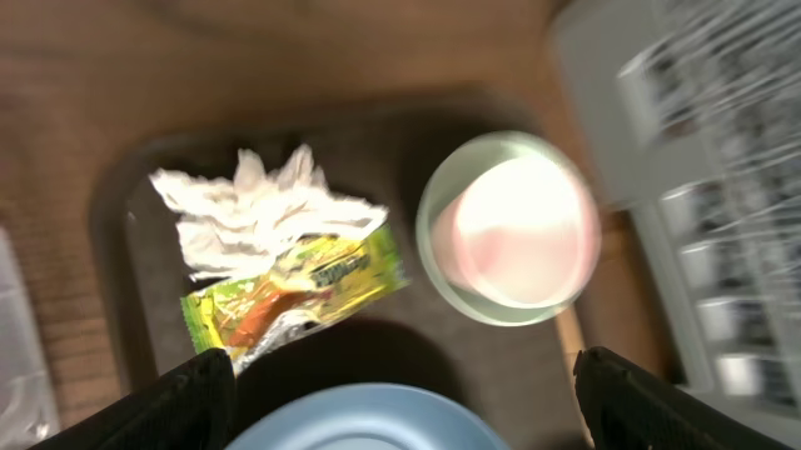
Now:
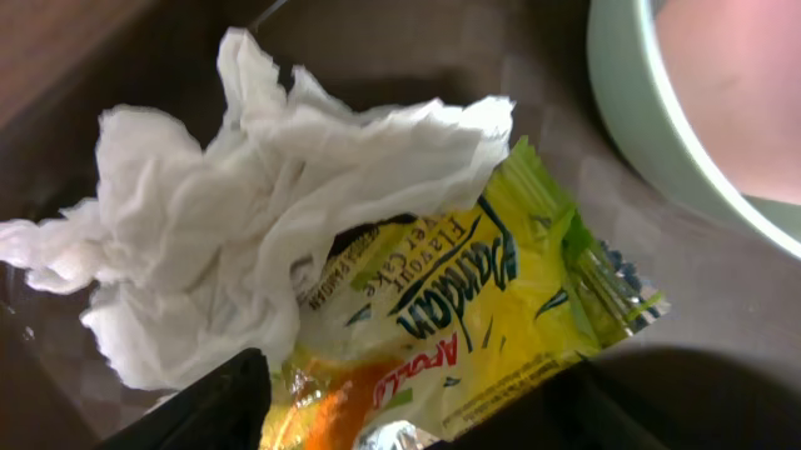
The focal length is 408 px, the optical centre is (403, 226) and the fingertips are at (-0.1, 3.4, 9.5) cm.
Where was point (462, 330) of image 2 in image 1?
[336, 287]
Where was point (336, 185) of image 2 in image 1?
[315, 214]
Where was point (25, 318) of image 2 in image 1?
[133, 208]
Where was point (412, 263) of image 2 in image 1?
[325, 256]
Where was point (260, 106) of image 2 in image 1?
[303, 176]
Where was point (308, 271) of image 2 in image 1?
[287, 244]
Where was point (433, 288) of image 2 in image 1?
[332, 267]
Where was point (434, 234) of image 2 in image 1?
[338, 248]
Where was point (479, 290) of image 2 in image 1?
[351, 272]
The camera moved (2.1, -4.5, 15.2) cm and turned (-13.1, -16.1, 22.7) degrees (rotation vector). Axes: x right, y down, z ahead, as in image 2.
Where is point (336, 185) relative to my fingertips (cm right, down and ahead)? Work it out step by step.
Match in image 1: (315, 214)
Lens distortion: small
Without the rotation = (315, 214) rotated by (13.1, 16.1, -22.7) degrees = (411, 134)
Disparity in x = 411 - 336 = 75 px
Pixels from centre = 411 - 403 = 8 px
Depth = (focal length · move right - pixels from centre · move ahead) / disparity = (408 · 2.1 - 8 · 15.2) / 75 = (856.8 - 121.6) / 75 = 735.2 / 75 = 9.8 cm
Right of the camera = (x - centre x) · depth / focal length = (336 - 403) · 9.8 / 408 = -1.6 cm
Down from the camera = (y - centre y) · depth / focal length = (185 - 226) · 9.8 / 408 = -1.0 cm
Offset = (right, down, depth) - fingertips = (-1.6, -1.0, 9.8) - (-0.1, 3.4, 9.5) = (-1.5, -4.4, 0.3) cm
Between the fingers? no
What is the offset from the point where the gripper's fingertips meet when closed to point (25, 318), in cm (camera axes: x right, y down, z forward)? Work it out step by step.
Match in image 1: (133, 208)
Lens distortion: small
Without the rotation = (133, 208) rotated by (13.1, 16.1, -22.7) degrees = (266, 196)
Disparity in x = 266 - 25 = 241 px
Pixels from centre = 266 - 403 = -137 px
Depth = (focal length · move right - pixels from centre · move ahead) / disparity = (408 · 2.1 - (-137) · 15.2) / 241 = (856.8 - (-2082.4)) / 241 = 2939.2 / 241 = 12.2 cm
Right of the camera ≈ -11.5 cm
Down from the camera ≈ 2.8 cm
Offset = (right, down, depth) - fingertips = (-11.5, 2.8, 12.2) - (-0.1, 3.4, 9.5) = (-11.4, -0.6, 2.7) cm
Between the fingers? no
